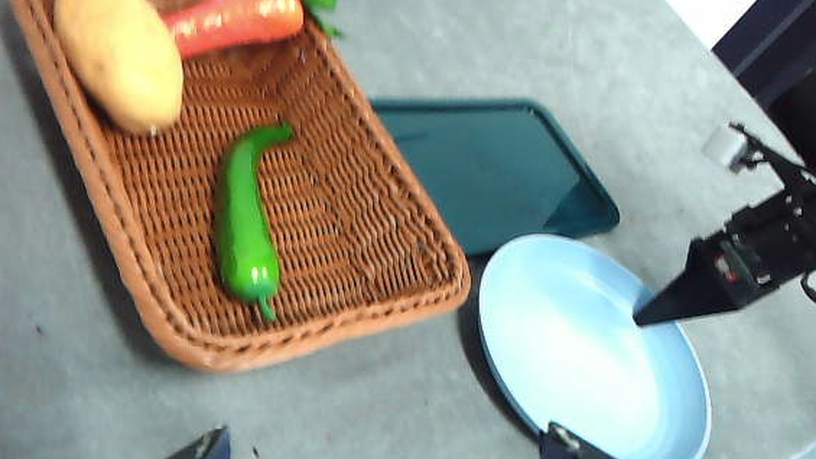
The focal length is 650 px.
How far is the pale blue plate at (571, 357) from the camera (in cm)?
50.0
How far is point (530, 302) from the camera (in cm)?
50.0
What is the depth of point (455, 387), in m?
0.423
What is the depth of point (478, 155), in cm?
57.3
